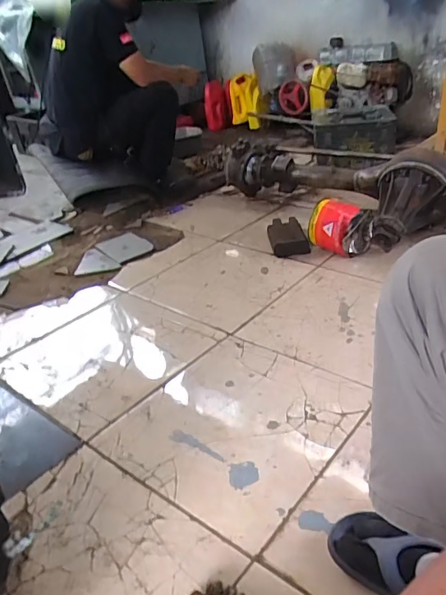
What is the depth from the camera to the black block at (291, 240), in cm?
159.1
